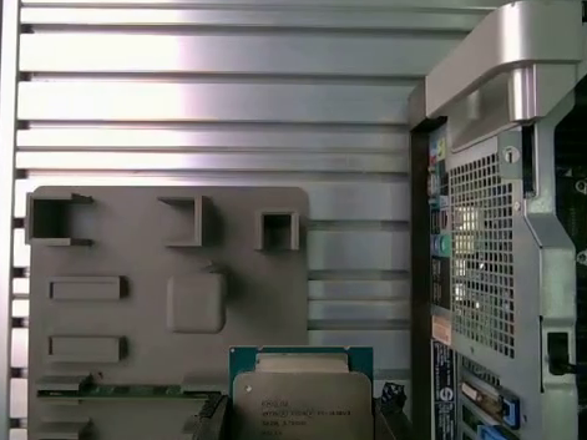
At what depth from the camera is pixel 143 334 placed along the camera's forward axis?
381 millimetres

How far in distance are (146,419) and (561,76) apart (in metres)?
0.359

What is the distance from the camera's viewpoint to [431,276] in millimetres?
381

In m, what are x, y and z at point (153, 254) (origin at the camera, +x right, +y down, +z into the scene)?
(-0.110, 0.027, 0.384)

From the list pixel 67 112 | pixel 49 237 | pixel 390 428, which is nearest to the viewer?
pixel 390 428

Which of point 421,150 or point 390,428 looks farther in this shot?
point 421,150

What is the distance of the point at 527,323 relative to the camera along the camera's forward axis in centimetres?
24.5

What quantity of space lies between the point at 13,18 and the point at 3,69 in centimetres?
4.3

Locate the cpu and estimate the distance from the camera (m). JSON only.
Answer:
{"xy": [300, 430], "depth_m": 0.149}

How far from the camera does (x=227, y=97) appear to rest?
400mm

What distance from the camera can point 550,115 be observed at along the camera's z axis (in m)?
0.253

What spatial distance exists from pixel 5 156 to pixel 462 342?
37.2 centimetres

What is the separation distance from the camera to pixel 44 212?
358 mm

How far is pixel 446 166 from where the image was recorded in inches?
13.93

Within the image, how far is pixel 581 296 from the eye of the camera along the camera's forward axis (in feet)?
1.276

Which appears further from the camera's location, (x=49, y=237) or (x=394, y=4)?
(x=394, y=4)

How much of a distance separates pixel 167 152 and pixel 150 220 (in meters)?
0.057

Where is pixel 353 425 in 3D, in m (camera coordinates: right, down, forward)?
(0.018, 0.062, 0.149)
